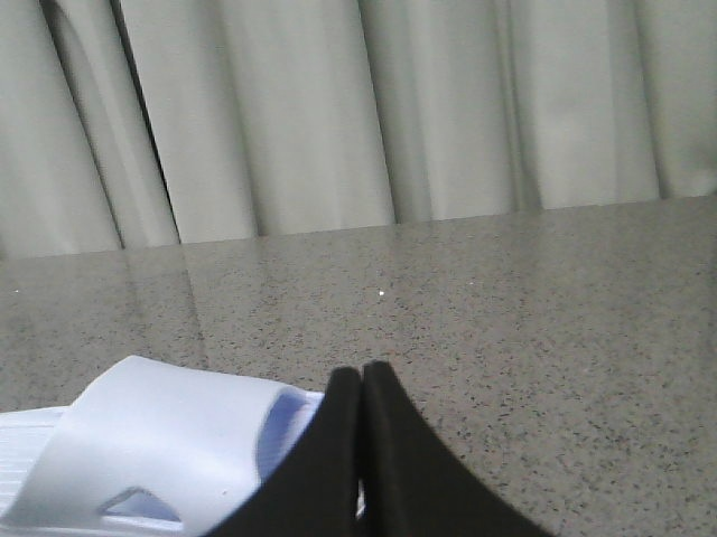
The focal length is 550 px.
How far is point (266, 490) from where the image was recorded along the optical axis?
71mm

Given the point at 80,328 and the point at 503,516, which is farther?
the point at 80,328

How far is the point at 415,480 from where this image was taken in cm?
7.2

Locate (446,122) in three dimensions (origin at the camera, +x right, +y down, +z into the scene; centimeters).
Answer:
(9.3, -14.9, 60.8)

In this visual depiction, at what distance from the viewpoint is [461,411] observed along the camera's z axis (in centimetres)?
28.9

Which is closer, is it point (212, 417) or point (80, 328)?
point (212, 417)

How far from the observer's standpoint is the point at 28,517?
20.6 cm

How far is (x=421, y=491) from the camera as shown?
0.228 ft

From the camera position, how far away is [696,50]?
1.923 feet

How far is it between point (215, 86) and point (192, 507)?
0.518 metres

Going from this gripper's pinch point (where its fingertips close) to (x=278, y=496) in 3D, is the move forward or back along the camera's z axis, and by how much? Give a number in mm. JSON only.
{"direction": "back", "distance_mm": 48}

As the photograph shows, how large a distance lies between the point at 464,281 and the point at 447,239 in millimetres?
118

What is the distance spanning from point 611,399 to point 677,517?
7.7cm

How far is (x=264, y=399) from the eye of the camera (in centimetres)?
24.2

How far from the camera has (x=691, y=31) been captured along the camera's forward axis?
1.901ft

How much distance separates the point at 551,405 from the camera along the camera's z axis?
28.5 centimetres

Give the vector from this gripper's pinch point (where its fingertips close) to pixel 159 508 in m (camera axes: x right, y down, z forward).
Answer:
(-0.078, 0.064, 0.093)

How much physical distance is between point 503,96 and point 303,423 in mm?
483

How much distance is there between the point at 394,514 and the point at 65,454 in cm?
18.9

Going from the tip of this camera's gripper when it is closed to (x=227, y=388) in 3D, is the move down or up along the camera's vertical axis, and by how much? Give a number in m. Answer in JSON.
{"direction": "down", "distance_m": 0.028}

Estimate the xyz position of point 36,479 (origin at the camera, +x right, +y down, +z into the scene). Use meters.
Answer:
(-0.120, 0.082, 0.204)

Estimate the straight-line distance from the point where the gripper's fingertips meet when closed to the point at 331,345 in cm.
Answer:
26.2

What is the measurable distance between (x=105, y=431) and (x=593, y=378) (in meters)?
0.243

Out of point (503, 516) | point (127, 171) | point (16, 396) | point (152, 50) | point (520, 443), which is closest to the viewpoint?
point (503, 516)

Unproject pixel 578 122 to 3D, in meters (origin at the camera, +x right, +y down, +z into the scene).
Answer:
(0.235, -0.146, 0.599)

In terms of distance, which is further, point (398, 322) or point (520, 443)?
point (398, 322)

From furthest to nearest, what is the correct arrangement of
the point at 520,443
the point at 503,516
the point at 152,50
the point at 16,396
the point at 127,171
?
the point at 127,171 > the point at 152,50 > the point at 16,396 > the point at 520,443 > the point at 503,516
